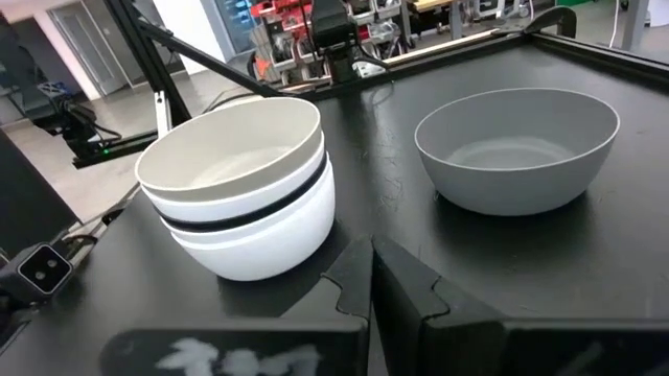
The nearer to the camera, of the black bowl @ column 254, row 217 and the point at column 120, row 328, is the black bowl @ column 254, row 217.
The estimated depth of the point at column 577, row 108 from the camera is 30.2 centimetres.
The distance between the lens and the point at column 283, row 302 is 27.3 centimetres.
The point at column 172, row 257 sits 36.5 centimetres from the camera.
